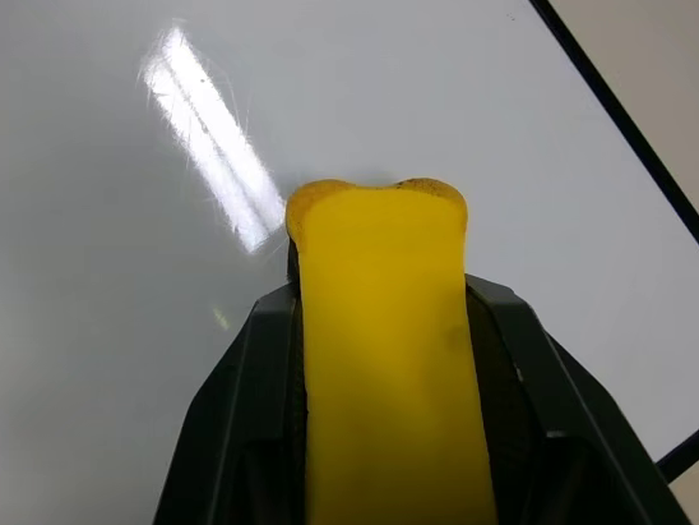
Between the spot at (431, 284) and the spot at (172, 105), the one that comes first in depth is the spot at (431, 284).
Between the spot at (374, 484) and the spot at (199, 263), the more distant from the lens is the spot at (199, 263).
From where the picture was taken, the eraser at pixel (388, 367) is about 77 millimetres away.
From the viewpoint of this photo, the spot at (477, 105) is 125 millimetres away.
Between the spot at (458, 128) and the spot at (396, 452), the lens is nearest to the spot at (396, 452).
